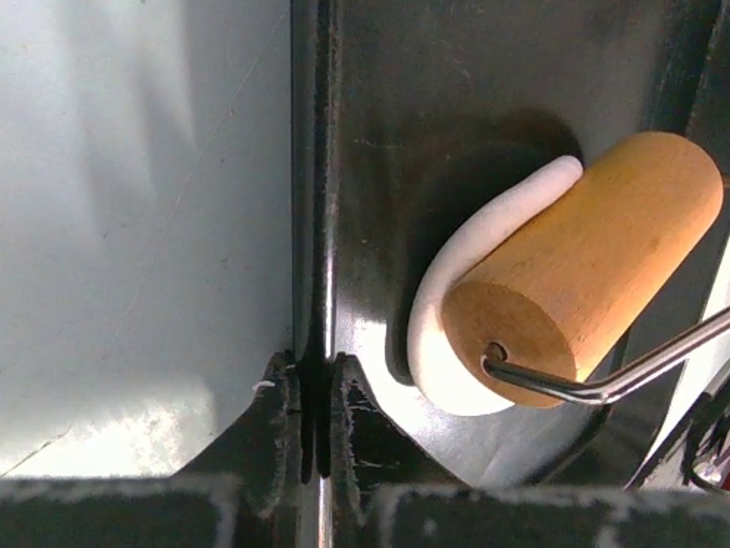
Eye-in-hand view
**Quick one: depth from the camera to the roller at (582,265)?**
That's 6.3 in.

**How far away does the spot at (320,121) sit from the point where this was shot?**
The camera is 4.6 in from the spot at (320,121).

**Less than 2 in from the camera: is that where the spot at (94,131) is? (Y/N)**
N

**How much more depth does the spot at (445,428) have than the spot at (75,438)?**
4.0 in more distance.

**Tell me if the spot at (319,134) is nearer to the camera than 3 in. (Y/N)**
N

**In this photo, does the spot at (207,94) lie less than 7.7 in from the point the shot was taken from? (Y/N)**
Y

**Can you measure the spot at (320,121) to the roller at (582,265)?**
They're about 3.1 in apart.

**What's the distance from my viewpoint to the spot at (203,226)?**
It's 4.8 in away.

